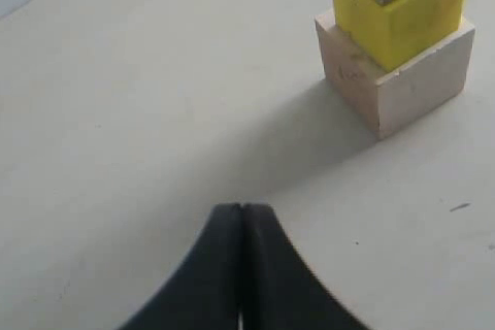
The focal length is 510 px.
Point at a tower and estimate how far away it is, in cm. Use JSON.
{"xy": [395, 36], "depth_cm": 31.7}
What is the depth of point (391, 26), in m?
0.307
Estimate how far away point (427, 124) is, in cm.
40.4
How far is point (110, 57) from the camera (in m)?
0.537
